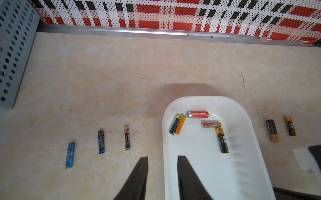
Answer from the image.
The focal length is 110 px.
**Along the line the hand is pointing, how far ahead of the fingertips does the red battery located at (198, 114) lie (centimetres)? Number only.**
15.3

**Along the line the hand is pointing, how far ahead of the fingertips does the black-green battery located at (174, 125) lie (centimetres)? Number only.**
13.5

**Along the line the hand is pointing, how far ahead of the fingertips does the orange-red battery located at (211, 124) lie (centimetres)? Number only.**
14.2

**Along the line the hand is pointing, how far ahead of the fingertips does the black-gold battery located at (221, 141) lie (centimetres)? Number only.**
11.6

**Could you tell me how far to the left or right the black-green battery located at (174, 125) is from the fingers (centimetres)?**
right by 2.7

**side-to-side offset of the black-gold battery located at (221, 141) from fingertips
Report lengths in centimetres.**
right by 12.9

